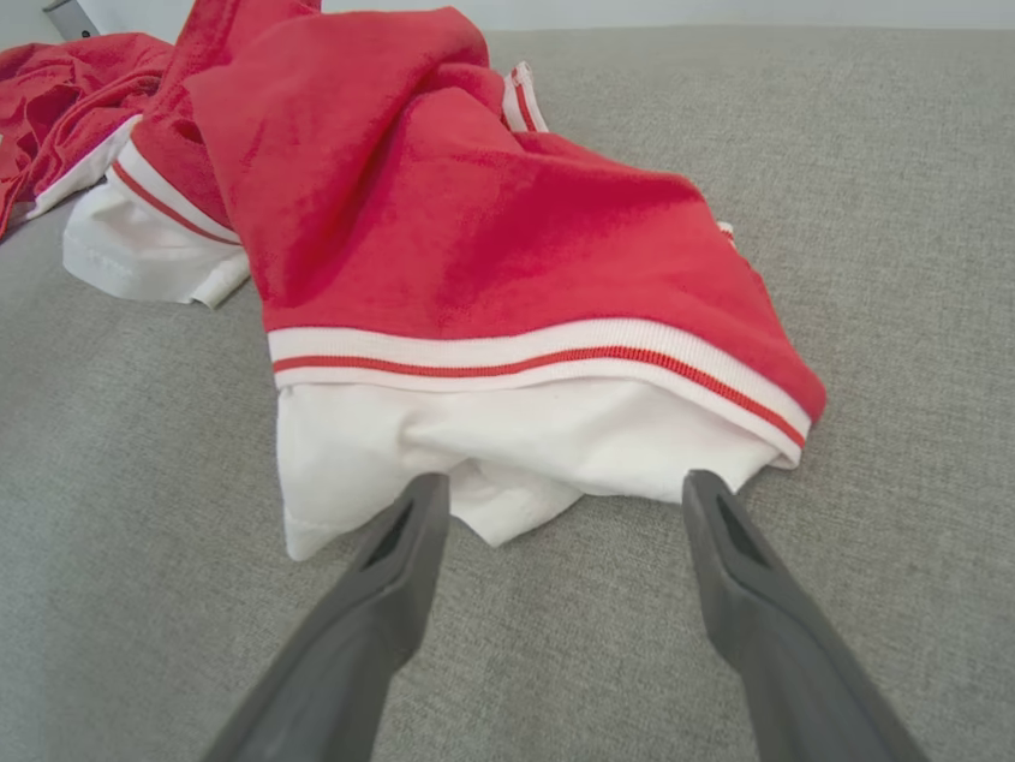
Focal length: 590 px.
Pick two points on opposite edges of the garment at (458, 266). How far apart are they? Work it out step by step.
Physical size: about 13.2 cm
Opposite edges: (265, 309), (709, 211)
Size in pixels = sqrt((709 - 265)^2 + (309 - 211)^2) = 455 px
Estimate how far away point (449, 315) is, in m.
0.166
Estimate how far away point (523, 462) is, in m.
0.139
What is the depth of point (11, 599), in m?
0.195
